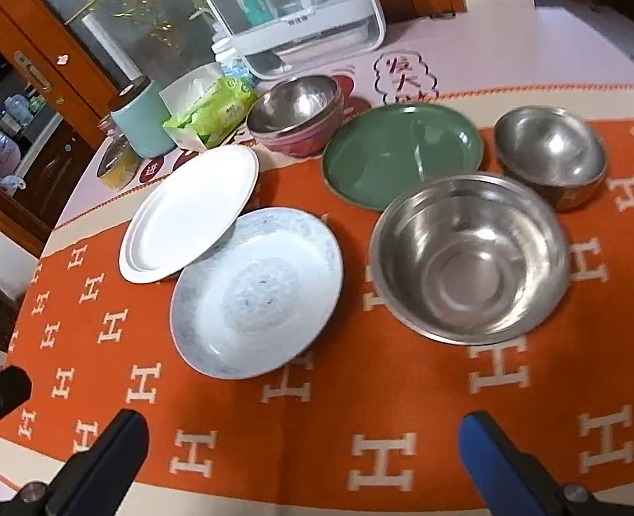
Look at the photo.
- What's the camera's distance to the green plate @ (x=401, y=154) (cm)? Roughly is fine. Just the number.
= 39
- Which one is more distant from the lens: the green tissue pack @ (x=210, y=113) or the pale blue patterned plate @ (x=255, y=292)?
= green tissue pack
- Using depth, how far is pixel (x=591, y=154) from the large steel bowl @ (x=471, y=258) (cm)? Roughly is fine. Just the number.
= 15
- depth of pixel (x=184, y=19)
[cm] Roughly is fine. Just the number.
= 64
